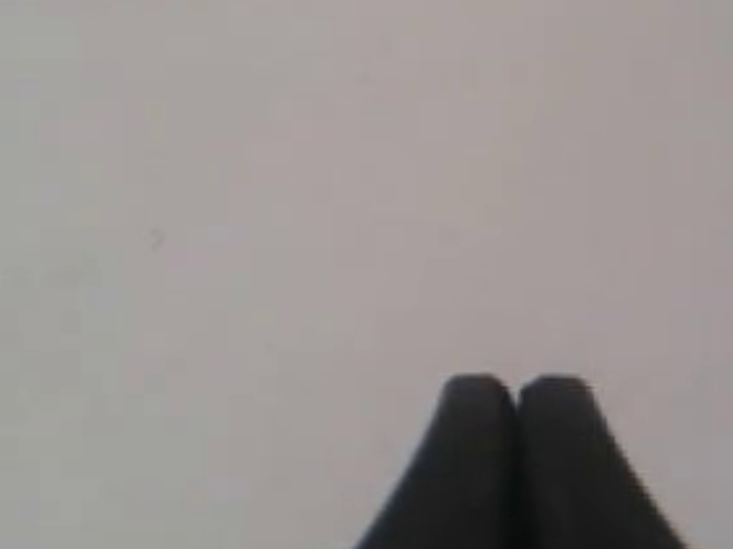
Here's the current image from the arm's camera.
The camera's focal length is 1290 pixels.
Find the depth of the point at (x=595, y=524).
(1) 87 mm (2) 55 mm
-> 1
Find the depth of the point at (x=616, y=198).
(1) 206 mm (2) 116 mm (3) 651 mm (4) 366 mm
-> 3
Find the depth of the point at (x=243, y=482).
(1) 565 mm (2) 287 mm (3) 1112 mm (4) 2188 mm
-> 1
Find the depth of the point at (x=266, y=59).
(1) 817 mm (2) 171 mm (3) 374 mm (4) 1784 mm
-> 1
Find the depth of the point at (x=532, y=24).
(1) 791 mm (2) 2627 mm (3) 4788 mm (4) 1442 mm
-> 1
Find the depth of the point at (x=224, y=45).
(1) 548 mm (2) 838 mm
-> 2
